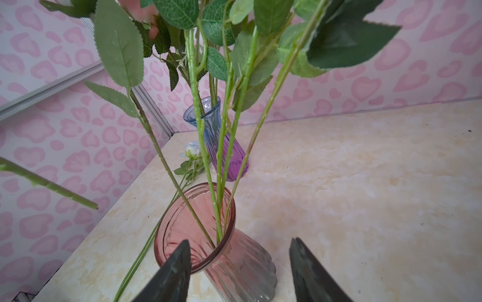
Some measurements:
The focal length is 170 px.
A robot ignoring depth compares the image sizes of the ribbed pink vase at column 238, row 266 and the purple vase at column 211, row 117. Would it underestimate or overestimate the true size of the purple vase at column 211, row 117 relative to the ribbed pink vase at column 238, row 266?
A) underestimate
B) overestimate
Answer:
A
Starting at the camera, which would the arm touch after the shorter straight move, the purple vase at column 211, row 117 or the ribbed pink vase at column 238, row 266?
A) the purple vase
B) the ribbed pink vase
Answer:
B
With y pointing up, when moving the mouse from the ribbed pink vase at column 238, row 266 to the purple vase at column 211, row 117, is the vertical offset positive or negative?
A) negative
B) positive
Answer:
B
